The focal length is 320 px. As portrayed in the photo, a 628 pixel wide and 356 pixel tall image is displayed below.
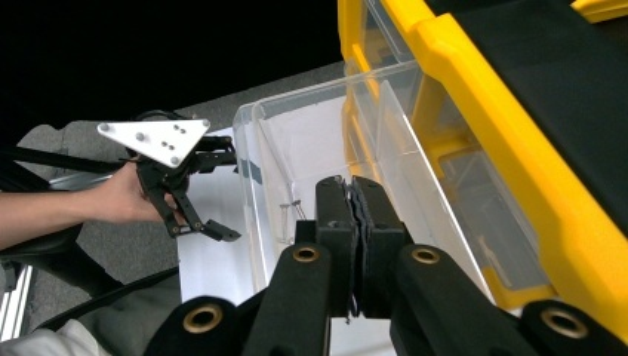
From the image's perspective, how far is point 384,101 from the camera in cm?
17.1

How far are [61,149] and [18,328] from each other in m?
0.74

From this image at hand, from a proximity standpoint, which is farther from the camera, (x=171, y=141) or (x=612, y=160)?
(x=171, y=141)

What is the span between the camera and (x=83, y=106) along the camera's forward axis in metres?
1.20

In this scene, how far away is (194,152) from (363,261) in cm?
32.4

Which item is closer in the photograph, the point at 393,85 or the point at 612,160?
the point at 612,160

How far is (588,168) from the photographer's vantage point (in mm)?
100

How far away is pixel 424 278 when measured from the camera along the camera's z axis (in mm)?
62

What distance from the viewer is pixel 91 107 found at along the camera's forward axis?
1213 mm

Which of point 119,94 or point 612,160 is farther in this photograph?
point 119,94

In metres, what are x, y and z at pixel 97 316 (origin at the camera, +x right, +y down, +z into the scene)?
(-0.331, 0.212, 0.488)

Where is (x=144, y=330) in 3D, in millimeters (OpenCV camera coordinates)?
(-247, 222, 466)

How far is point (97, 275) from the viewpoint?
601mm

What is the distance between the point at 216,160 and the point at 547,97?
12.81 inches

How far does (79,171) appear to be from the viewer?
132.2cm

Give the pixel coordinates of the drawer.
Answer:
[311,140]

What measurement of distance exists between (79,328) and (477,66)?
61.4 centimetres

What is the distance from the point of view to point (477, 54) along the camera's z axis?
0.13m
